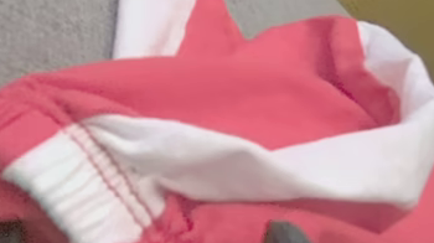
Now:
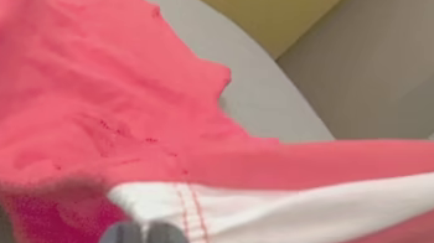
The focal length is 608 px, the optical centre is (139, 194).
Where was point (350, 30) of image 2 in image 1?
out of view
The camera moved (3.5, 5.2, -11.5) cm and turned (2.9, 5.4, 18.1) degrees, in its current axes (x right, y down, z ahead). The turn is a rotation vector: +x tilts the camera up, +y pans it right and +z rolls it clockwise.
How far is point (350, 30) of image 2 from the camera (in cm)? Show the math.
In image 1: out of view, so can't triangulate
Depth by eye ~ 97.4 cm
